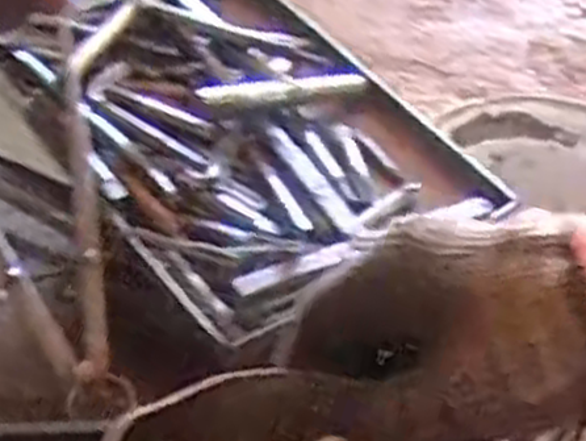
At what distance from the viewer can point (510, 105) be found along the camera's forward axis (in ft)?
2.836

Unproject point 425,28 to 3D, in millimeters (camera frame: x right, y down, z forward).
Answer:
(148, -214, 1177)

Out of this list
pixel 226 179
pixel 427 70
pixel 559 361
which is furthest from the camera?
pixel 427 70

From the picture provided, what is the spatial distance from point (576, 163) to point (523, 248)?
54.7cm

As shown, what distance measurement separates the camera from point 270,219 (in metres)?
0.470

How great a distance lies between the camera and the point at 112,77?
517mm

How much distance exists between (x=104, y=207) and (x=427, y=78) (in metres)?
0.722

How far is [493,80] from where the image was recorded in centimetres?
114.0

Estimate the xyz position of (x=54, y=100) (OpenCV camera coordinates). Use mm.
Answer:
(-115, -58, 500)

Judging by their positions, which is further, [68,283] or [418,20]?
[418,20]

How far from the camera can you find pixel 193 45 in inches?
21.18

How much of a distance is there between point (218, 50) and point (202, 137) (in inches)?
2.59

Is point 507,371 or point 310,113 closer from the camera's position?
point 507,371

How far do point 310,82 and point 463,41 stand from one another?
0.671m

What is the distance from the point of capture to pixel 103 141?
0.490 metres

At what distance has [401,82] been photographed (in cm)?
113.3

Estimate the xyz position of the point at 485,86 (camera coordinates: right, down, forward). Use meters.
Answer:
(0.209, -0.145, 1.141)

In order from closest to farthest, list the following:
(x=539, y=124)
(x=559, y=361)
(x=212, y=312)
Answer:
(x=559, y=361) < (x=212, y=312) < (x=539, y=124)

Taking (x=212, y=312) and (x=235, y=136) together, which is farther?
(x=235, y=136)

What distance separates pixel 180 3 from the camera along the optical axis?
0.561 m

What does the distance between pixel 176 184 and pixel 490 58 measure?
2.434 feet

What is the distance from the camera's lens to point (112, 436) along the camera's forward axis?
0.377m

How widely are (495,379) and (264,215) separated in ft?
0.549
